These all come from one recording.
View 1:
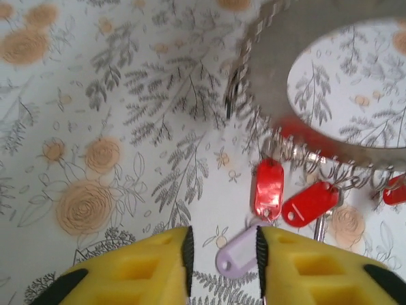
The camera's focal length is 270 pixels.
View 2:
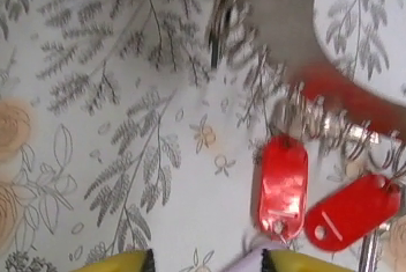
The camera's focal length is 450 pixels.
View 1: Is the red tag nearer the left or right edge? Right.
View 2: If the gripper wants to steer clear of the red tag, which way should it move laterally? Left.
